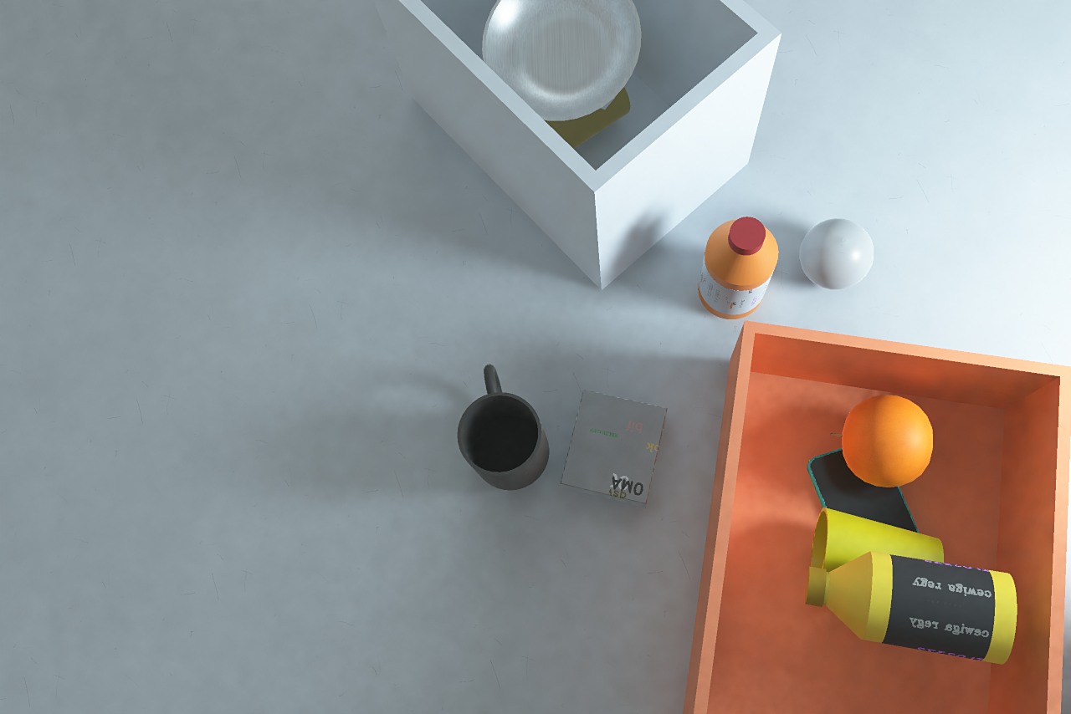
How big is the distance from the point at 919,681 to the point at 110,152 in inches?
37.85

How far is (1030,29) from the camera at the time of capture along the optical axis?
38.79 inches

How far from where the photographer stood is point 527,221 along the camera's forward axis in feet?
3.20

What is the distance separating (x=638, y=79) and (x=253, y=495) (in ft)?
1.89

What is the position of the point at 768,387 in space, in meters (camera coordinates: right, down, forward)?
(0.219, 0.029, 0.904)

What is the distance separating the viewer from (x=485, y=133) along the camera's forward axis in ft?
2.89

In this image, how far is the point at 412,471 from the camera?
91.6 cm

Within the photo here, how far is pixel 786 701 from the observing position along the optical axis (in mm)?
827

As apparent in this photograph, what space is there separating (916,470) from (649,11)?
47.2 cm

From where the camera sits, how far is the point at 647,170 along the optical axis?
78.3 centimetres

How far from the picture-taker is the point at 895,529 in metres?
0.81

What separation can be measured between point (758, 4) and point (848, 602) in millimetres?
630

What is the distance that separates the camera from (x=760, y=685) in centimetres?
83.2

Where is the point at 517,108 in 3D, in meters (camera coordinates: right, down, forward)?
(-0.014, -0.198, 0.765)

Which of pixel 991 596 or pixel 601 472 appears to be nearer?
pixel 991 596

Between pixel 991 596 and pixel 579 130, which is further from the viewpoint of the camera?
pixel 579 130

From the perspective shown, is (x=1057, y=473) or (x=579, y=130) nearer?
(x=1057, y=473)
